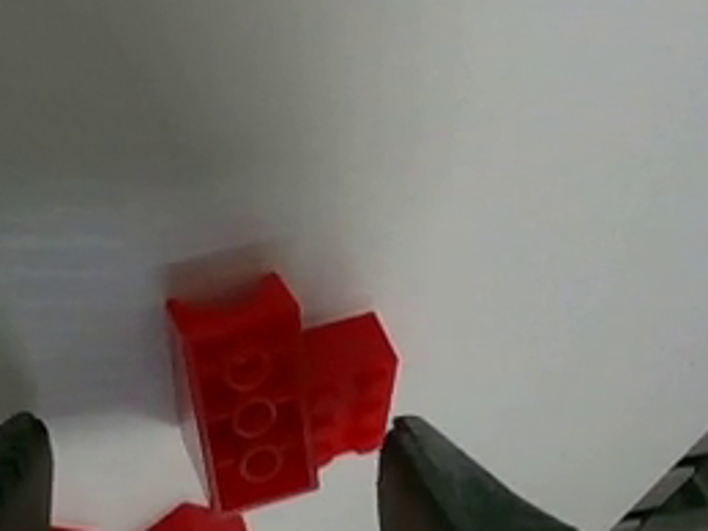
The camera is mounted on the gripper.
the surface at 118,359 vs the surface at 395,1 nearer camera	the surface at 395,1
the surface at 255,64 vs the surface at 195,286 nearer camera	the surface at 255,64
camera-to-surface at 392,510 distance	13.1 centimetres
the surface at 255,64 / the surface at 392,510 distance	5.6 centimetres
